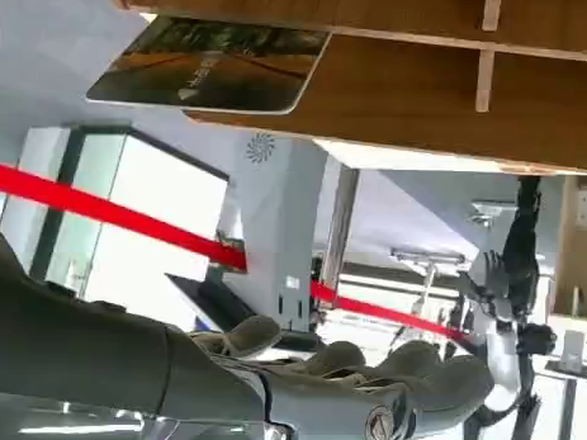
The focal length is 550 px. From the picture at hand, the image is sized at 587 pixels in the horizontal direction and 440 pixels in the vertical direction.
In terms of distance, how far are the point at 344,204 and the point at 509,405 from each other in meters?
0.895

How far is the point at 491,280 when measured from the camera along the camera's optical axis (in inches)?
72.92

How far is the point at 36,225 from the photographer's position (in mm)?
3677

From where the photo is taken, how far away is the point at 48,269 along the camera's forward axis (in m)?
3.496

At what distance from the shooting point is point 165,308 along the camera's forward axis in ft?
12.357

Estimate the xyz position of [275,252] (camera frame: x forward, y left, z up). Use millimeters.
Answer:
(1426, 42, -85)

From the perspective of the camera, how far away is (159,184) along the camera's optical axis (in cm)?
366.6

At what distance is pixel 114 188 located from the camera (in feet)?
11.083

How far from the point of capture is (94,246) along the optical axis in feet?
10.838

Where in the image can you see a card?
[209,62]

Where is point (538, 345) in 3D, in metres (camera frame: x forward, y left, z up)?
(1.872, -0.868, -0.446)

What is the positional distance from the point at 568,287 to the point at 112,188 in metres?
2.568

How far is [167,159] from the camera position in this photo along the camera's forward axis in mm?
3697

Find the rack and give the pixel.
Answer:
[566, 22]

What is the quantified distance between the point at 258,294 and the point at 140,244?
7.559ft

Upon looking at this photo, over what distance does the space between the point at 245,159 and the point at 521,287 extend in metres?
1.080
